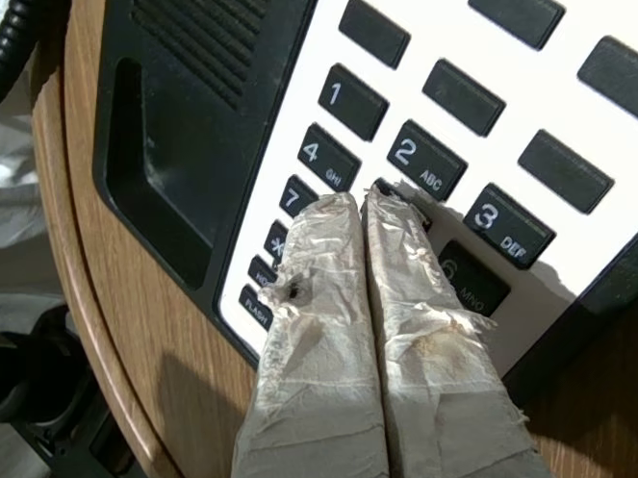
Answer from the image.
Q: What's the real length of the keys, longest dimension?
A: Best guess, 1.5 centimeters.
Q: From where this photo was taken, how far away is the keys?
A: The camera is 11.7 centimeters from the keys.
